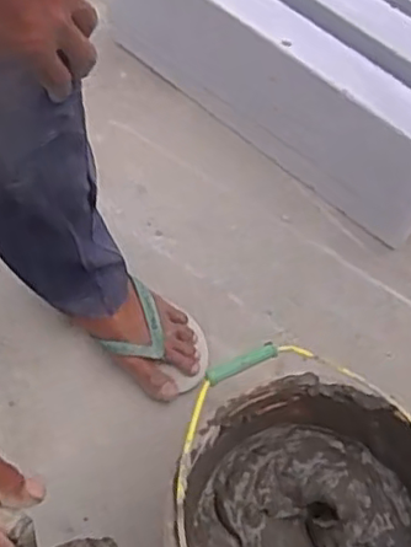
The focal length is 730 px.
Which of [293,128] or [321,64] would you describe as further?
[293,128]

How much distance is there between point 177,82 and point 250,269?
0.348 metres

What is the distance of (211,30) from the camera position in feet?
3.757

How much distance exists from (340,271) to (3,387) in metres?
0.483

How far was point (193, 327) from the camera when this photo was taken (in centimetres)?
94.7

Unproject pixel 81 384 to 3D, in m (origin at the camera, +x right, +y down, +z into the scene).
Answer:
(-0.155, 0.139, 0.903)

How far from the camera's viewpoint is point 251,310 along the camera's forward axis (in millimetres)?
990

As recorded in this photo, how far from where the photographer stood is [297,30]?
3.212 feet

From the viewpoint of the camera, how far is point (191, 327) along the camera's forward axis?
944 millimetres

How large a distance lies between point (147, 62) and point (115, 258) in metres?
0.426

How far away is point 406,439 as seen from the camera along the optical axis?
0.699 meters

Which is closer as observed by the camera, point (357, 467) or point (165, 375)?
point (357, 467)

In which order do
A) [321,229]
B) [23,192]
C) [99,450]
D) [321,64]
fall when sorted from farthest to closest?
[321,229] > [321,64] > [99,450] > [23,192]

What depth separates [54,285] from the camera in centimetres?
84.9

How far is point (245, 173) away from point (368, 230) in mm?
205

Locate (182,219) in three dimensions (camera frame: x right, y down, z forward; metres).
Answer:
(-0.033, -0.077, 1.048)

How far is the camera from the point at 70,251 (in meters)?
0.793

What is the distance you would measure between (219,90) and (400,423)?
64.7cm

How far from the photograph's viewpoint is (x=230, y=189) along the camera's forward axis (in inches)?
42.98

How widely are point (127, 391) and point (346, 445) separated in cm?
29.4

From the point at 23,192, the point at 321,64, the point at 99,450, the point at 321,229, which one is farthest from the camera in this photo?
the point at 321,229

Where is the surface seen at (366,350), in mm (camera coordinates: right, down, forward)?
(214, 103, 962)

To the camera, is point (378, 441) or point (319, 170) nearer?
point (378, 441)
